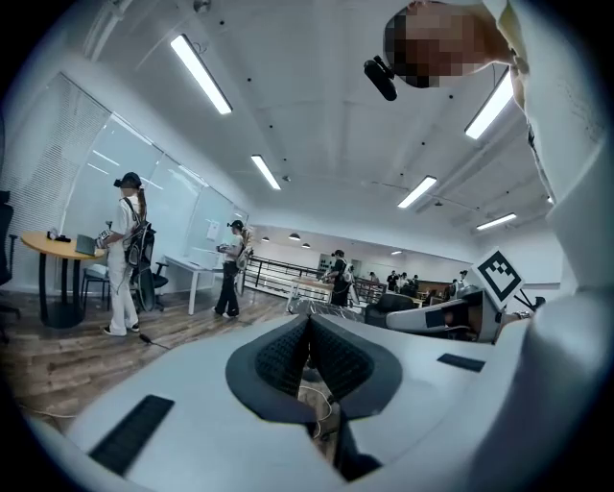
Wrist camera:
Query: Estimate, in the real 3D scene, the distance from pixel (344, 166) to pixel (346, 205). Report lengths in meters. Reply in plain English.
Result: 1.36 m
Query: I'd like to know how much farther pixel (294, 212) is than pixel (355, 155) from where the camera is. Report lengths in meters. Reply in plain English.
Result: My estimate is 1.77 m.
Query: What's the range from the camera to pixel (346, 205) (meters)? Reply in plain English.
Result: Roughly 4.81 m from the viewpoint.
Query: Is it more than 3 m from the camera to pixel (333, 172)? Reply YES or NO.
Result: YES
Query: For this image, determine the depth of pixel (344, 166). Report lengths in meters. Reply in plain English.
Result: Roughly 3.82 m from the viewpoint.
